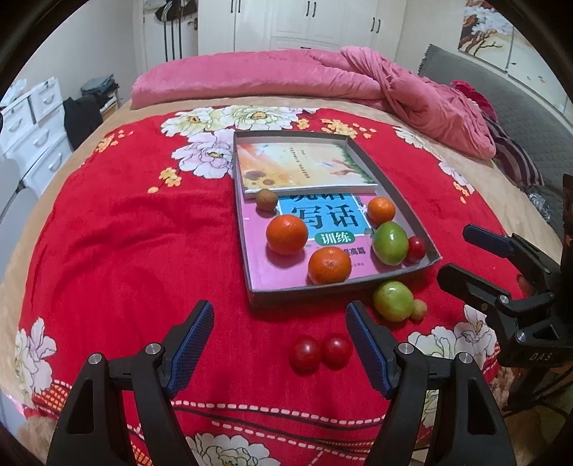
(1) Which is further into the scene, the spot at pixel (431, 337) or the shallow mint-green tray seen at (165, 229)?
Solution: I don't see a shallow mint-green tray.
(2) Who is nearer to the camera, the spot at pixel (430, 366) or the spot at pixel (101, 218)?
Solution: Should be the spot at pixel (430, 366).
(3) Next, the distance between the spot at pixel (298, 277) and the red blanket seen at (125, 251).
Solution: Just about 8.2 inches.
